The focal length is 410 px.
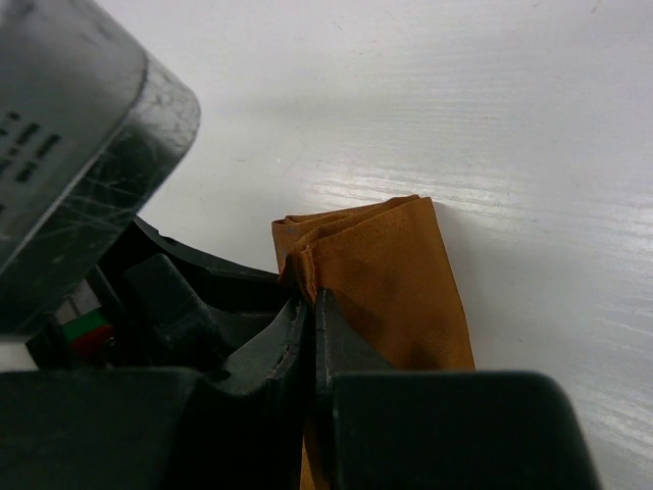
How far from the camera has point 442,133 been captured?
17.4 centimetres

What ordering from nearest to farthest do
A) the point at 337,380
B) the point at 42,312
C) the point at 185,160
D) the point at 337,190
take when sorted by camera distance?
the point at 337,380, the point at 42,312, the point at 337,190, the point at 185,160

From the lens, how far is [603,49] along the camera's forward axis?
14.6 centimetres

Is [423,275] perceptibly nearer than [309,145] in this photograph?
Yes

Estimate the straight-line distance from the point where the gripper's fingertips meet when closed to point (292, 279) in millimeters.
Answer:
11

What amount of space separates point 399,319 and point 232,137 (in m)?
0.15

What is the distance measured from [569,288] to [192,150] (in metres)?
0.22

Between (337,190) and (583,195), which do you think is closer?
(583,195)

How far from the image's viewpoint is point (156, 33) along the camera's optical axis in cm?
28.0

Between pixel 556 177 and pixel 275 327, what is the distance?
120mm

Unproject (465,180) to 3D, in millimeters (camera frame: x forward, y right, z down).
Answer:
(168, 57, -28)

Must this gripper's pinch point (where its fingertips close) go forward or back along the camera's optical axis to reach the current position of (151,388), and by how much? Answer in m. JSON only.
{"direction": "back", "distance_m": 0.116}

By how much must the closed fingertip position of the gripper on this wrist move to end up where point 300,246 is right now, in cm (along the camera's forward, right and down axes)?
(0.2, -0.5, -2.0)

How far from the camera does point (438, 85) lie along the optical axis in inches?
6.95

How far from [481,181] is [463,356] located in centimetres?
7.1

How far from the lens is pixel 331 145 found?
0.665 ft

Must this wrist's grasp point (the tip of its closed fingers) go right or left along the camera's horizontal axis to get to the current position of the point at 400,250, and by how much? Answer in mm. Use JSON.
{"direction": "right", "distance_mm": 33}

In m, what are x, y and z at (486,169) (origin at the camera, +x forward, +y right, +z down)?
(0.164, 0.064, -0.032)

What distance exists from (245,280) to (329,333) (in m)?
0.07

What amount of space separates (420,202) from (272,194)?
0.09 m

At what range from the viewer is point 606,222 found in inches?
5.60

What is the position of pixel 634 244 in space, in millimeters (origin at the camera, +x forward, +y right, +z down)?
(138, 106, -1)

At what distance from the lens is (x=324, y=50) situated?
208mm

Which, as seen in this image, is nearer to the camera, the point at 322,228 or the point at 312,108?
the point at 322,228

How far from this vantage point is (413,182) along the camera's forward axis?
0.590 feet

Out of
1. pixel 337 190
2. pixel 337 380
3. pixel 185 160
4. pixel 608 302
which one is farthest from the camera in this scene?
pixel 185 160

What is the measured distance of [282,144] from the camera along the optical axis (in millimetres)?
219
